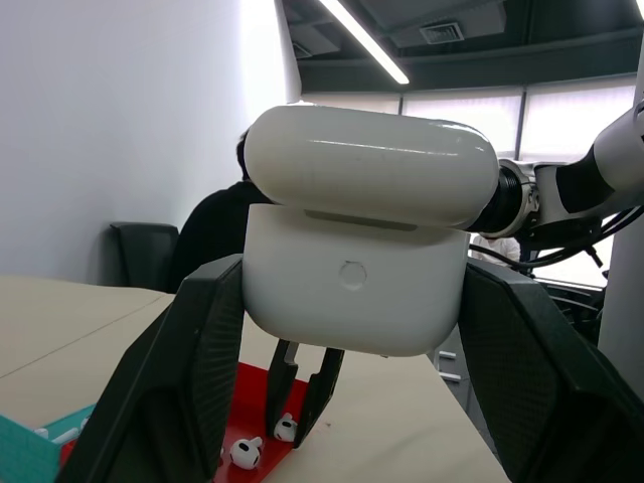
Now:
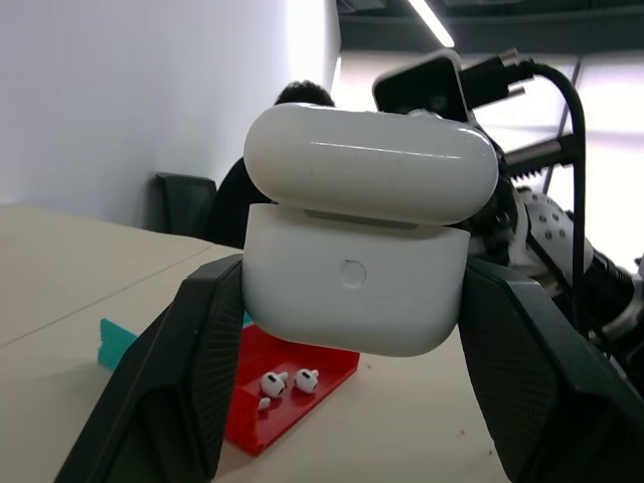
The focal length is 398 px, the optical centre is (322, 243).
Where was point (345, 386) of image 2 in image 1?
[298, 452]
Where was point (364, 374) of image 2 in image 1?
[324, 434]
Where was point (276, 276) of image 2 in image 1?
moved
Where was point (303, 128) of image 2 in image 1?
moved
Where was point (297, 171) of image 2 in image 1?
moved
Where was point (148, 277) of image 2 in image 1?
[81, 339]
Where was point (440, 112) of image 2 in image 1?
hidden
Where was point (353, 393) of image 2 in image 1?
[308, 460]
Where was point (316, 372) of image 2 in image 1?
[261, 440]
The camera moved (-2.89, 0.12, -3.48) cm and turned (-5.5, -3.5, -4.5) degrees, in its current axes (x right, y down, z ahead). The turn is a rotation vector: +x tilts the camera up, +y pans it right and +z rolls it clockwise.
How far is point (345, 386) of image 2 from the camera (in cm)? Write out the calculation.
Same point in image 1: (298, 452)
Lens distortion: small
Without the rotation = (298, 452) rotated by (5.5, 3.5, 4.5) degrees = (309, 404)
Disparity in x = 309 - 345 = -36 px
Pixels from centre = 309 - 322 = -13 px
Depth = (focal length * move right - pixels from centre * move ahead) / disparity = (398 * (-2.89) - (-13) * (-3.48)) / (-36) = (-1150.22 - 45.24) / (-36) = -1195.46 / (-36) = 33.2 cm
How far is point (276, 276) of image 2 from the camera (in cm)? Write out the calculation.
Same point in image 1: it moved, so can't triangulate
Depth: about 8.8 cm
